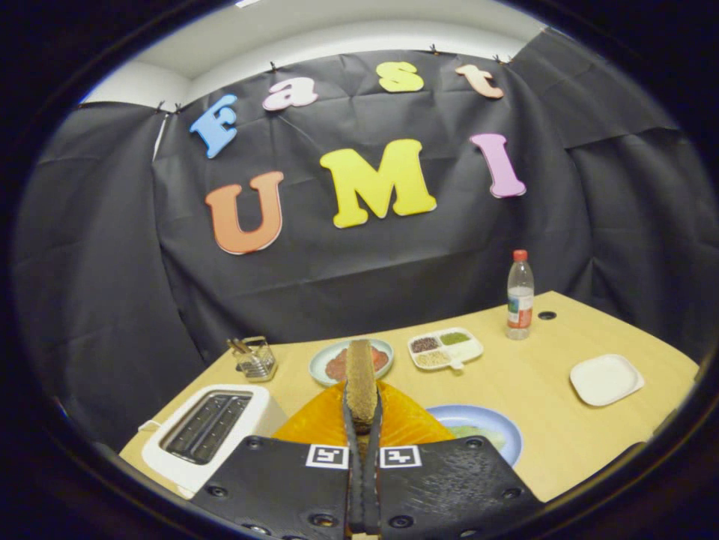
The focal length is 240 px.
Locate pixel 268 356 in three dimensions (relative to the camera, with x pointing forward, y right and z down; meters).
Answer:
(0.546, -0.234, 0.249)

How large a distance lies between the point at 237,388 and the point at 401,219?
0.728 metres

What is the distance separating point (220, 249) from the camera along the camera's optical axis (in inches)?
31.09

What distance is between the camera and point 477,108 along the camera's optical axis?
0.690 meters

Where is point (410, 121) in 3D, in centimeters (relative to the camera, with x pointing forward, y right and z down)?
(73.2, 18.1, -65.0)

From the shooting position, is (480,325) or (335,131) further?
(335,131)

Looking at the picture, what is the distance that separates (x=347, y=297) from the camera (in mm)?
810

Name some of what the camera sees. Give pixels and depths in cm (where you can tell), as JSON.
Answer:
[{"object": "white tray", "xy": [605, 379]}, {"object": "plastic bottle", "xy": [520, 296], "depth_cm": 44.2}, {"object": "white toaster", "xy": [208, 431]}, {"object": "orange sheet", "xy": [320, 424], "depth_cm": 8.4}, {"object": "blue plate", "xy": [496, 424], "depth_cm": 21.7}, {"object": "wooden table", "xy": [545, 442]}]

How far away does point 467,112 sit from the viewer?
0.702 m

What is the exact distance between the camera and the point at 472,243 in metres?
0.788

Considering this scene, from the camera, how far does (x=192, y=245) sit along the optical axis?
76.7 cm

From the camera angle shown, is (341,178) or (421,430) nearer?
(421,430)

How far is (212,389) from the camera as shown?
0.753ft

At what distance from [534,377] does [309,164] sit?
0.941 m

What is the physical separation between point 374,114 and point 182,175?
84.8cm

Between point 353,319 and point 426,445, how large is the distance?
0.768 m

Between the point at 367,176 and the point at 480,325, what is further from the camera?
the point at 367,176

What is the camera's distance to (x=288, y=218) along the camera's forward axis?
79.1 cm
